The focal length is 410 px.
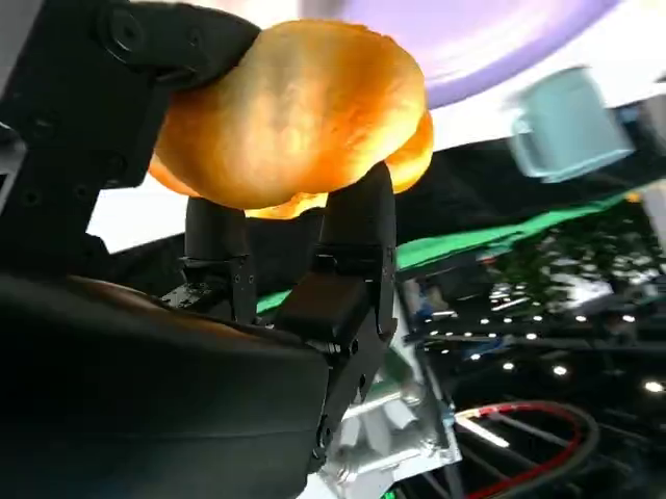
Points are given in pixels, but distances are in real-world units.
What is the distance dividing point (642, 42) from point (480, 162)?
1.682ft

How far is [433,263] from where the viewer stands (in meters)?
1.364

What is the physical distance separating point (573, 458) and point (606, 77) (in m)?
4.030

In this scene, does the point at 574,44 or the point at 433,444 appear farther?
the point at 433,444

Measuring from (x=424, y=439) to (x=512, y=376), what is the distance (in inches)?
195.57

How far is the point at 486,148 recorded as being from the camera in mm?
901

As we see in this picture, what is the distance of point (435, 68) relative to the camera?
1.001 ft

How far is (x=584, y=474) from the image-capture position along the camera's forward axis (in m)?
3.424

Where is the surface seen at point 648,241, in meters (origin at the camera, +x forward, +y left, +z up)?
(3.220, -2.519, 0.094)

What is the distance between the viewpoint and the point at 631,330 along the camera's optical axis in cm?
446.9

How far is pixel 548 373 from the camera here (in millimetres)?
4957

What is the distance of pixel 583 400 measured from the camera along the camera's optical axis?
15.595ft

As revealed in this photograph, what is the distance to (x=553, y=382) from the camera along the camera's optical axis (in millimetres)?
4937

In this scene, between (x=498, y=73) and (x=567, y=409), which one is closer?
(x=498, y=73)

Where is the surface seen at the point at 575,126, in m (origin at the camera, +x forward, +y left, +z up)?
(0.398, -0.239, 0.126)

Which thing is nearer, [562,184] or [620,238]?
[562,184]

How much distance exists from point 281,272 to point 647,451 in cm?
440.1

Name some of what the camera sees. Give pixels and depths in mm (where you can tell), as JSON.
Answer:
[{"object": "lavender plate", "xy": [488, 36], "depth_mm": 288}, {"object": "loaf", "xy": [297, 110]}]
